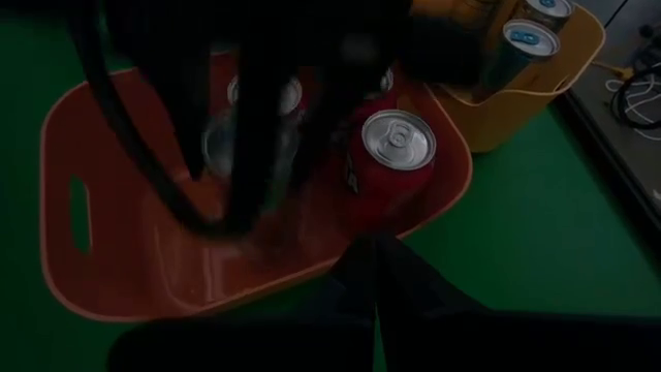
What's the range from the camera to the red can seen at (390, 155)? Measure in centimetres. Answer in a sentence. The camera is separated from the red can seen at (390, 155) by 23.5 centimetres.
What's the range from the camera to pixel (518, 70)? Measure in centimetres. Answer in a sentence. The camera sees pixel (518, 70) at a depth of 30.6 centimetres.
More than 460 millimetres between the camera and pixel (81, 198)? no
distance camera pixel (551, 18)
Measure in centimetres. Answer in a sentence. The camera is separated from pixel (551, 18) by 32.9 centimetres.
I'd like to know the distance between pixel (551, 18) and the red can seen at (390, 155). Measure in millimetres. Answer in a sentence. As the crow flies, pixel (551, 18) to the red can seen at (390, 155) is 246 millimetres.
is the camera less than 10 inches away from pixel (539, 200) no
